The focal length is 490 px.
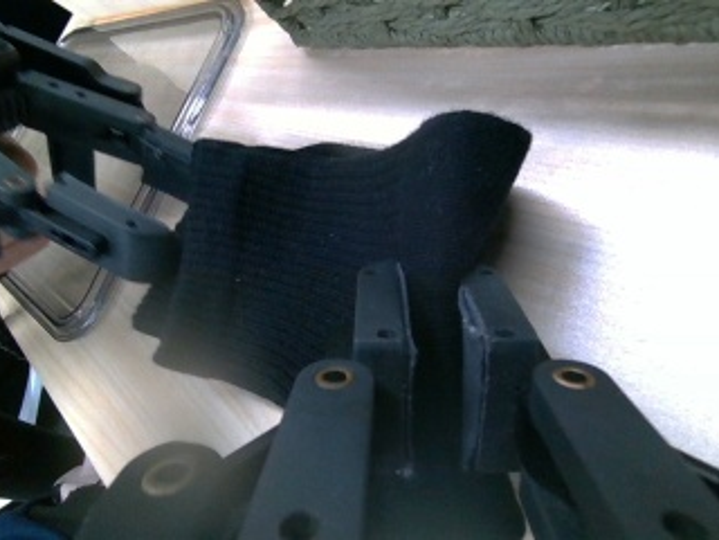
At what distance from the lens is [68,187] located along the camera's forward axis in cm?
15.5

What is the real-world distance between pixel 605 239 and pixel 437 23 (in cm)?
9.0

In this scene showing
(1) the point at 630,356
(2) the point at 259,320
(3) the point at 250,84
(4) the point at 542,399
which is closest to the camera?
(4) the point at 542,399

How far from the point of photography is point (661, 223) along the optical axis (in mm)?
107

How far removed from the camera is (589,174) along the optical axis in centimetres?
12.0

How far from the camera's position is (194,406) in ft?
0.59

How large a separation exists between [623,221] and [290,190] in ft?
0.29

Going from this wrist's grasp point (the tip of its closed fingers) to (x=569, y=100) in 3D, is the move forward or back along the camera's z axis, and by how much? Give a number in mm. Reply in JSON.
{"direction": "forward", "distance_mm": 19}

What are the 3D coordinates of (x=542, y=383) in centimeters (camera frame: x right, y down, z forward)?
(2.5, 1.6, 6.6)

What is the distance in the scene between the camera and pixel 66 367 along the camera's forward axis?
0.25 m

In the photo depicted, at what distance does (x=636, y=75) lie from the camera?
0.12 m

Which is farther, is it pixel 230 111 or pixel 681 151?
pixel 230 111

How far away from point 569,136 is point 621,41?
28 millimetres

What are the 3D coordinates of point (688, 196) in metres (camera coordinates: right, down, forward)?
(0.073, -0.016, 0.105)

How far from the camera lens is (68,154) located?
20.9 centimetres

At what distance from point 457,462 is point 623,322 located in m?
0.05

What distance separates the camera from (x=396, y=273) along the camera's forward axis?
9.9 cm

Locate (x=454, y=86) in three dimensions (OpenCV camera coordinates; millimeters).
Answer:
(31, -60, 157)

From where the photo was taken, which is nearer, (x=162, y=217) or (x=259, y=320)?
(x=259, y=320)

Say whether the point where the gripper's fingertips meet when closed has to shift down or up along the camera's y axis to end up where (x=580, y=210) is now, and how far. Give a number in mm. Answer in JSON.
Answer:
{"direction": "up", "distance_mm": 23}

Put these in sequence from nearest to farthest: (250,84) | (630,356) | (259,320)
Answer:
1. (630,356)
2. (259,320)
3. (250,84)

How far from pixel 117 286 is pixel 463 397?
0.21m

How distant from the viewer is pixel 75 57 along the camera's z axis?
20.5 cm

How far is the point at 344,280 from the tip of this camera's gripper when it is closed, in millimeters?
20

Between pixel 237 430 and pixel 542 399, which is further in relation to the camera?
pixel 237 430

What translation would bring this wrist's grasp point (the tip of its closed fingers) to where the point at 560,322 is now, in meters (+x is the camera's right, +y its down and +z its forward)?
(0.034, 0.004, 0.001)

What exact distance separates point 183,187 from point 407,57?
0.10 meters
